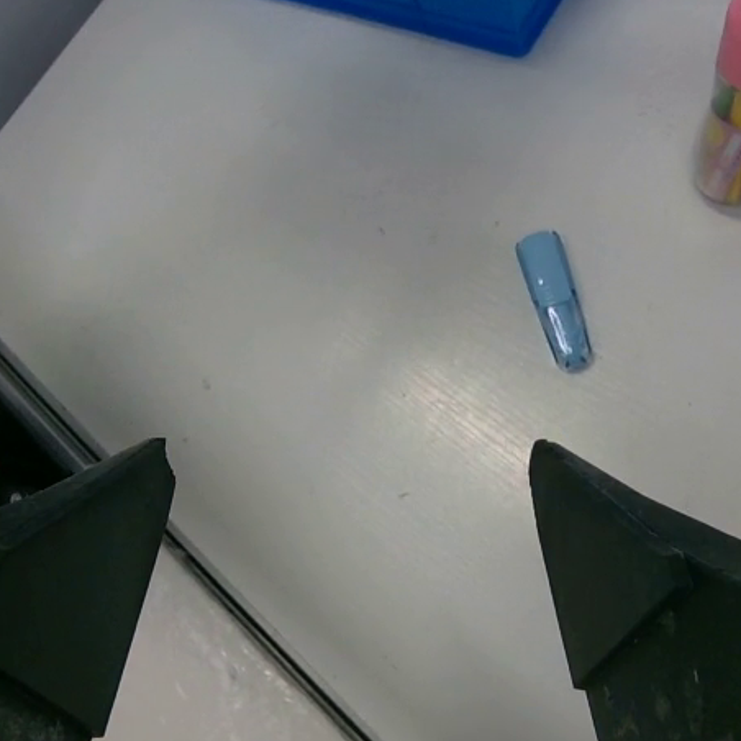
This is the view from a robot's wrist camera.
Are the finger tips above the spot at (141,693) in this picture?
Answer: Yes
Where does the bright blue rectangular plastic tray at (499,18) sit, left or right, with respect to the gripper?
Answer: Right
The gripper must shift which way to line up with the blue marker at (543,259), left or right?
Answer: Right
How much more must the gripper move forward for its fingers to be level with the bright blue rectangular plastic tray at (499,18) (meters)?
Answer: ~0.362 meters
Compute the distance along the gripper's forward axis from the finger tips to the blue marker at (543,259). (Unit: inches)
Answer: ~8.2 inches
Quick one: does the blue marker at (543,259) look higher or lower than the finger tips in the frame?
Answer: Higher
